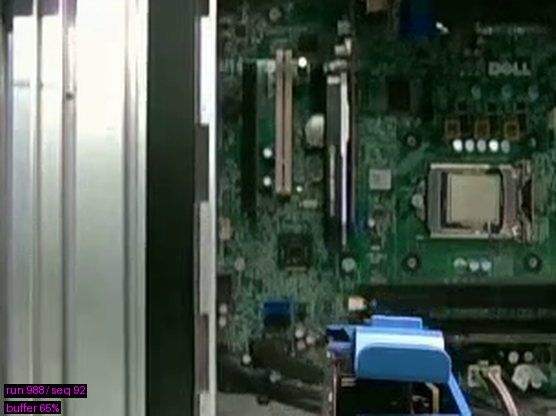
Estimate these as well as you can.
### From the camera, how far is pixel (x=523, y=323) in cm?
42.1

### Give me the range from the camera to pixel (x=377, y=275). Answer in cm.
43.7

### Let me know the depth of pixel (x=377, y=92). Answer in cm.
45.4

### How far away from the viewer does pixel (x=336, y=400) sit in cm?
12.9

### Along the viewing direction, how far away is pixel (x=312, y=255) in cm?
44.2

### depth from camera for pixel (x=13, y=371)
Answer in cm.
46.2

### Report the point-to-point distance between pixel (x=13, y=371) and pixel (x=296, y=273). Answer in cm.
18.9

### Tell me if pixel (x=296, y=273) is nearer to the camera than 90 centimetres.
yes

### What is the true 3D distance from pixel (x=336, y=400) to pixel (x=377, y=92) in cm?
34.5

